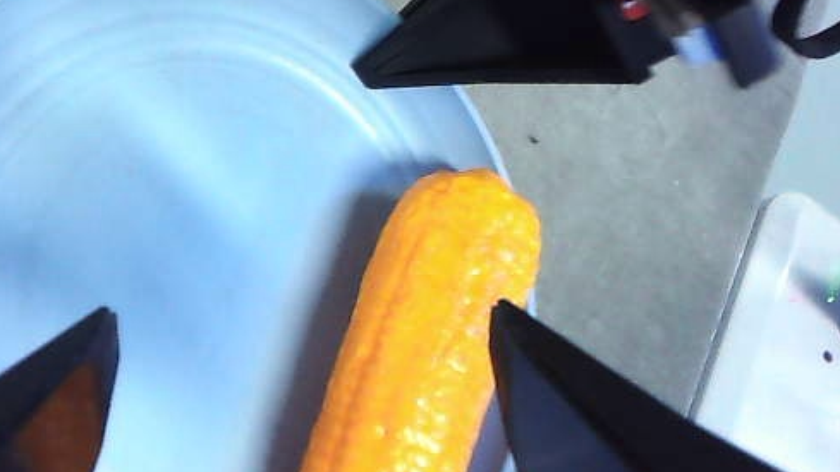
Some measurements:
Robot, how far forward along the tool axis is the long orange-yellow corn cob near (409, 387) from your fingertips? roughly 0.083 m
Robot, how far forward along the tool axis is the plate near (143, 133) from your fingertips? roughly 0.132 m
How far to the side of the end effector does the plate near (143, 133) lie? 0.054 m to the left
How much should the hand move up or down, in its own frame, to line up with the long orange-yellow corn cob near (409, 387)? 0.077 m down
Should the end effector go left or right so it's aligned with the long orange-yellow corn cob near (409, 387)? right
